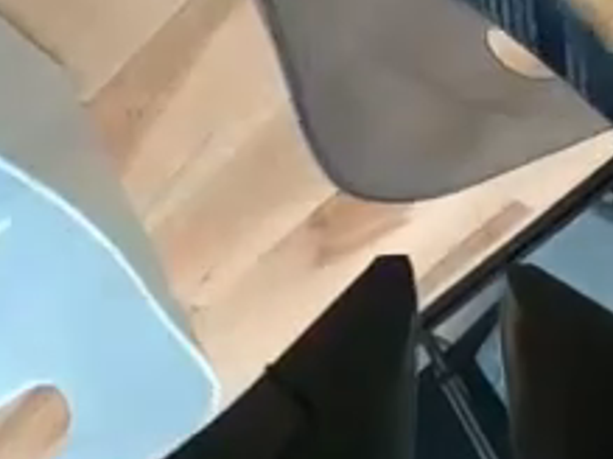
I need to know if the surface at x=228, y=242 is closer than 130 mm to the camera.
Options: No | Yes
Answer:
No
Which sits closer to the camera, the surface at x=317, y=446 or the surface at x=216, y=54, in this frame?
Options: the surface at x=216, y=54 | the surface at x=317, y=446
Answer:
the surface at x=317, y=446
How much further from the camera does the surface at x=275, y=130 appear to be than the surface at x=205, y=407?
Options: 38 mm | 75 mm | 10 mm | 19 mm
Answer:
75 mm
Is the surface at x=580, y=149 nearer than 600 mm to the camera or not?
Options: Yes | No
Answer:
Yes
Looking at this photo, what's the depth of the surface at x=454, y=130?
Options: 67 mm | 216 mm | 99 mm | 146 mm
Answer:
146 mm
